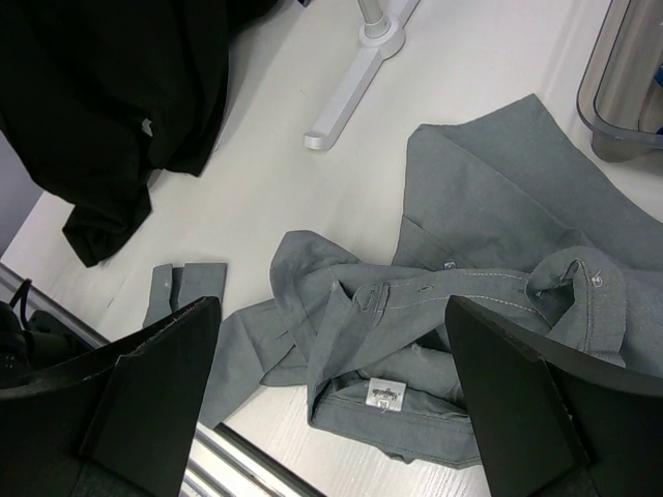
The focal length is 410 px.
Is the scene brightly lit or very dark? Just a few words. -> Fairly brightly lit.
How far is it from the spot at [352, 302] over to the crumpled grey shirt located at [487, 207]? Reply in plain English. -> The segment joining the spot at [352, 302] and the crumpled grey shirt located at [487, 207] has a length of 0.180 m.
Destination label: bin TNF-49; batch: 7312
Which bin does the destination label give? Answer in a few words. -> Bin TNF-49
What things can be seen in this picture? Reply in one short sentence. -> A grey garment, some black fabric, part of a clear plastic bin, a white stand foot and dark gripper fingers are in view on or above a white table.
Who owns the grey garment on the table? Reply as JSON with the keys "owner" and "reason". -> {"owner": null, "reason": "The photo doesn't show who owns it."}
